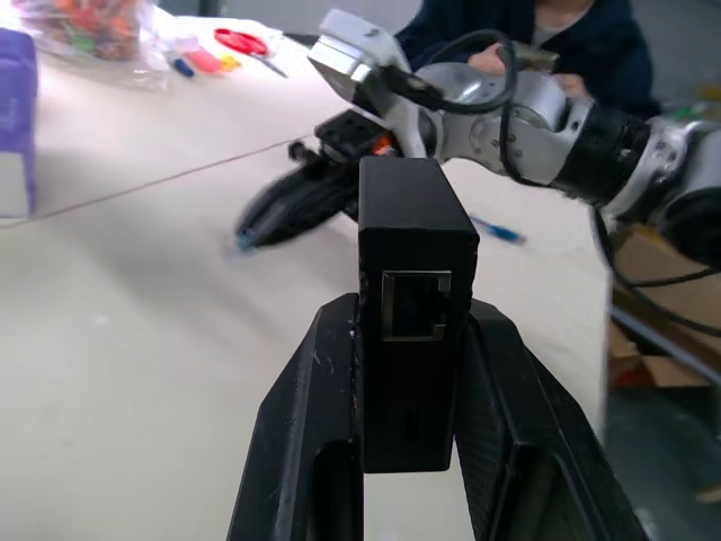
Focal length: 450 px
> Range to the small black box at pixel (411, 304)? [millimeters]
About 78 millimeters.
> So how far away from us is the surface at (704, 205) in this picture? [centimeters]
About 24.1 centimeters.
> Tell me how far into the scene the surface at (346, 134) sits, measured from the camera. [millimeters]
About 249 millimeters.
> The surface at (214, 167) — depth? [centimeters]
About 36.3 centimeters.
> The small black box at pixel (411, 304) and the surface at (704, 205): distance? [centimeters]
About 24.7 centimeters.
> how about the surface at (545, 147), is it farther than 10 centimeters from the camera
Yep.
